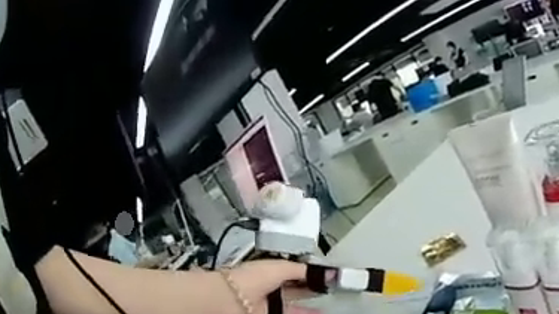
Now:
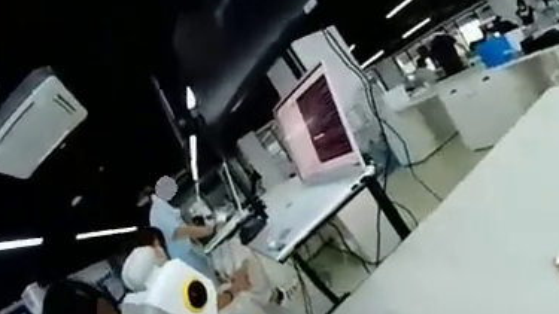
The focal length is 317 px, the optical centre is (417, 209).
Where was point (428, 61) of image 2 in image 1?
[365, 105]
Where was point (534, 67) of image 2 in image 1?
[461, 109]
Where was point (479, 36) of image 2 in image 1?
[415, 79]
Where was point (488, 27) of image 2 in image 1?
[424, 70]
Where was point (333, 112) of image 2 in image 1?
[271, 158]
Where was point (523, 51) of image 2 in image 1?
[449, 94]
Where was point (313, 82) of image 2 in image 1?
[256, 131]
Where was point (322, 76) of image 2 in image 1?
[263, 127]
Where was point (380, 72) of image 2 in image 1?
[320, 116]
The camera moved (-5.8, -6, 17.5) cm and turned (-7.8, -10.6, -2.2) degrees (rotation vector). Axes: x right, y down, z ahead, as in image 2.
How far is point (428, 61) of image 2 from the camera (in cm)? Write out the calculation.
Same point in image 1: (365, 105)
Lens distortion: too large to triangulate
Depth ≈ 470.6 cm
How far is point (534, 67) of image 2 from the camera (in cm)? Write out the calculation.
Same point in image 1: (461, 109)
Lens distortion: too large to triangulate
Depth ≈ 244.0 cm
